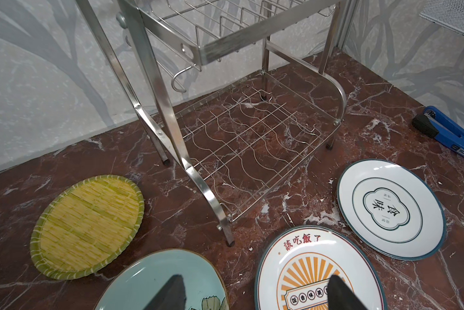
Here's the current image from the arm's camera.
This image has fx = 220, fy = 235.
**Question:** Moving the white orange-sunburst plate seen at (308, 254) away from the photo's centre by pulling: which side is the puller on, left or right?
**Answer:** right

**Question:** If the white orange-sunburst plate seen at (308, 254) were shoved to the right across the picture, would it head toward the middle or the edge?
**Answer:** the edge

